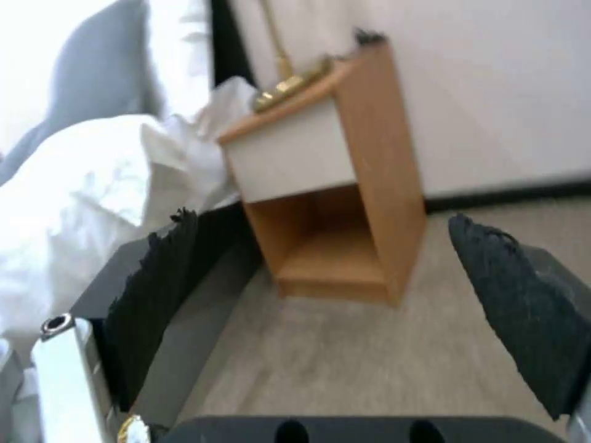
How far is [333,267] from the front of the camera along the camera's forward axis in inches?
33.78

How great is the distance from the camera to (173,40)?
0.951 meters

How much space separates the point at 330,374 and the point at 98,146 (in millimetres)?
619

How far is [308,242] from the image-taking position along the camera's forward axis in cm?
103.4

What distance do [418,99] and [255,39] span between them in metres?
0.572

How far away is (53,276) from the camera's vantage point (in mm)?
563

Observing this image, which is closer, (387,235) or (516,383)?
(516,383)

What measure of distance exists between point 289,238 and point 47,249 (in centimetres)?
63.9

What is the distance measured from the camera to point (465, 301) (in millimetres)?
657

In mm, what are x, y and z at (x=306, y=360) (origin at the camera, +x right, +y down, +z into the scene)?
(26, 260, 755)

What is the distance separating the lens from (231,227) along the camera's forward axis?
96.9 cm

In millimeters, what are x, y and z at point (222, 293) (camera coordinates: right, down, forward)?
(-251, 182, 1029)

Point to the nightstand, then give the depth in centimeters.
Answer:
(320,178), 69.4 centimeters

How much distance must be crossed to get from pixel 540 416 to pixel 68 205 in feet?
2.900

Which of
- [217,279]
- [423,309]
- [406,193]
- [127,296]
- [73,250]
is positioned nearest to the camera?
[127,296]

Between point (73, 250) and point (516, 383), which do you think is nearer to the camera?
point (516, 383)

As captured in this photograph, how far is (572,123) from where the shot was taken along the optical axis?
66.9 centimetres

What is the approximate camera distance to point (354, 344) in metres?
0.722
